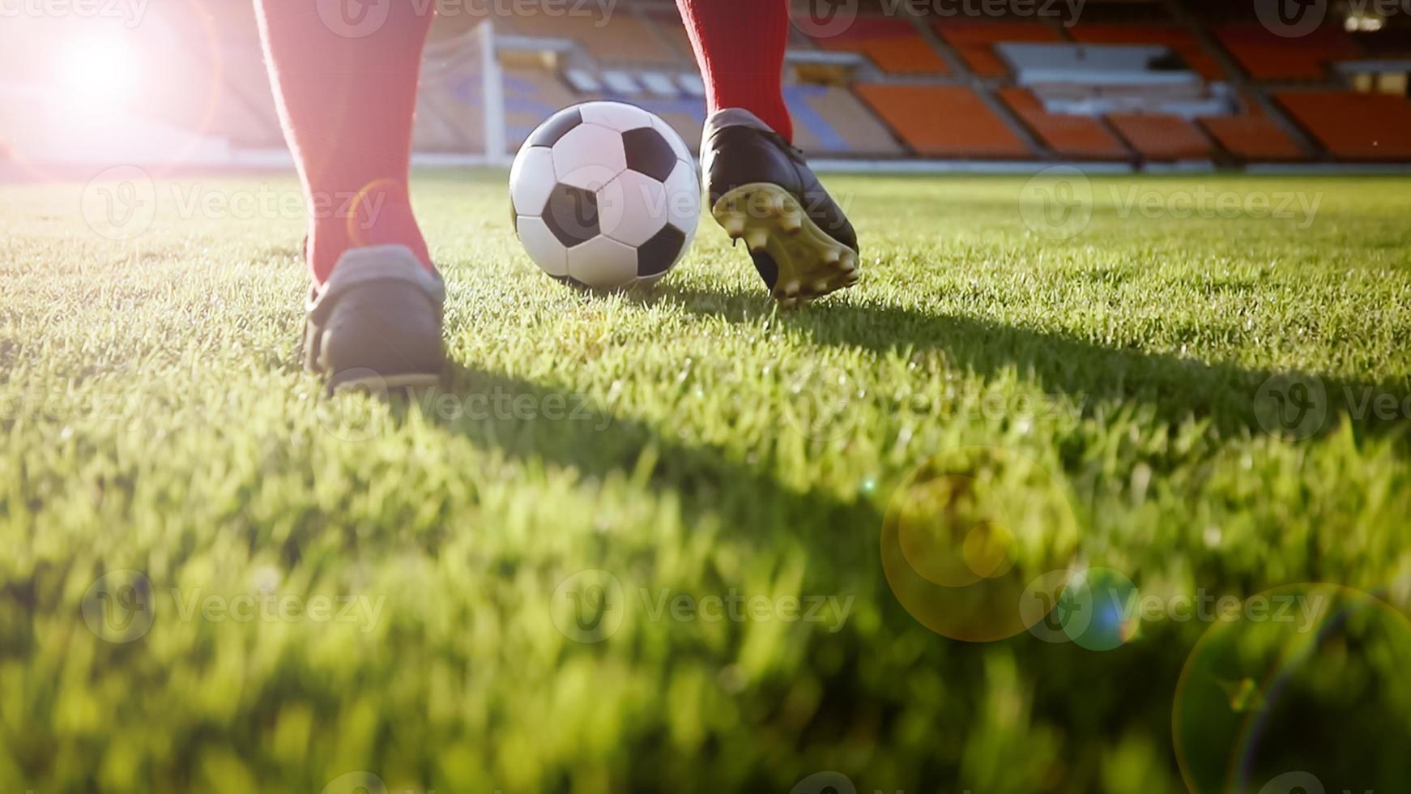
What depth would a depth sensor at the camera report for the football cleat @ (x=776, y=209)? approximately 110.0 cm
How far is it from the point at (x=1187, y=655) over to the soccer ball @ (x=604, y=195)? approximately 83.8 cm
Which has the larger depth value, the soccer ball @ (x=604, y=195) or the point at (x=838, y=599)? the soccer ball @ (x=604, y=195)
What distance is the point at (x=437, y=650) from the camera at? approximately 69.3 cm
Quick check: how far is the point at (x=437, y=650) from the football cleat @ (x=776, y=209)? approximately 58.3 cm
